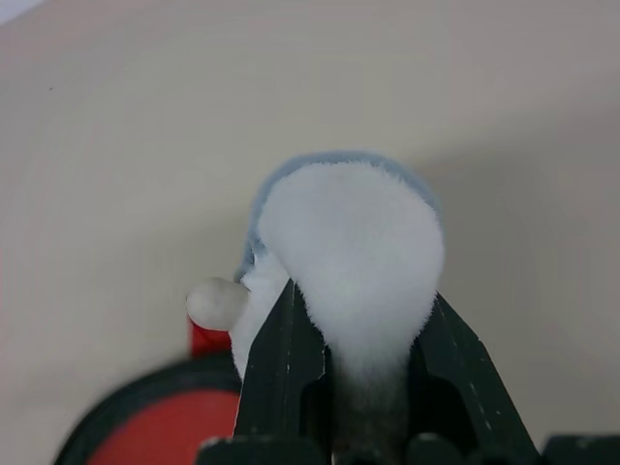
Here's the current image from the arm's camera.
the spot at pixel [369, 356]–the spot at pixel [413, 406] distance (centimeters): 1.1
the spot at pixel [409, 202] to the spot at pixel [366, 338] dist (centimeters): 2.6
the spot at pixel [409, 202] z distance from camera (centimeters): 7.0
real distance the spot at pixel [402, 382] to the spot at pixel [260, 360] (centimeters): 2.4
range to the spot at pixel [366, 338] (centimeters): 6.3
the spot at pixel [369, 356] depth from viewpoint (centimeters): 6.3
camera range to the spot at pixel [260, 360] (centimeters): 6.1
measured depth of the spot at pixel [413, 406] (centimeters): 6.3
